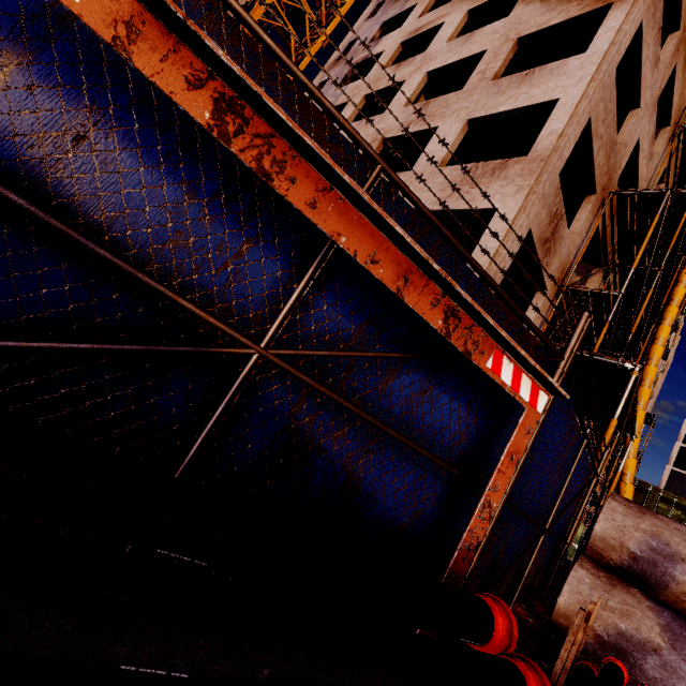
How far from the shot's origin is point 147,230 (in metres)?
1.38

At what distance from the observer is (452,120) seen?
1221 cm

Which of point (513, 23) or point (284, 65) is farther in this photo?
point (513, 23)

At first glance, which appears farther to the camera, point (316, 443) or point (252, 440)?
point (316, 443)

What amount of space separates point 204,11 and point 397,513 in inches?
104

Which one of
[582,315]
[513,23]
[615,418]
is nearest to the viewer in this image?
[582,315]

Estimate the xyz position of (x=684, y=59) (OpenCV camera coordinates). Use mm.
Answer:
(14238, -11824, 14305)

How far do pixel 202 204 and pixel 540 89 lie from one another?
13.1 metres

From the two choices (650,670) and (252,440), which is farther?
(650,670)

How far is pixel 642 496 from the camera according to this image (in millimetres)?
14523

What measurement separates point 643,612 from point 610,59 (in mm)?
12986

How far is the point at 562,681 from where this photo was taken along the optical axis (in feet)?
8.59

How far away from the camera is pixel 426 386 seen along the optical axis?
211 cm

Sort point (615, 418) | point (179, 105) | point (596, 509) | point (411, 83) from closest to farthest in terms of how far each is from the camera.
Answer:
point (179, 105)
point (615, 418)
point (596, 509)
point (411, 83)

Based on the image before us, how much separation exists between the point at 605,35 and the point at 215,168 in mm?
14159

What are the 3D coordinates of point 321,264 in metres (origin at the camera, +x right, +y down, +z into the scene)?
(-0.11, -0.38, 1.65)

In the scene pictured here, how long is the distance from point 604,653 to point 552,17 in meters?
17.2

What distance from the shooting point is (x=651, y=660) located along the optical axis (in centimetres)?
368

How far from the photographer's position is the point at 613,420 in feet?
18.3

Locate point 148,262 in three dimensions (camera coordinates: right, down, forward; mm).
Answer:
(-803, -334, 1415)

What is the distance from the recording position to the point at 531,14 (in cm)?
1263

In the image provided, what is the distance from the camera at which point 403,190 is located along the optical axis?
1812mm

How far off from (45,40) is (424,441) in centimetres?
247
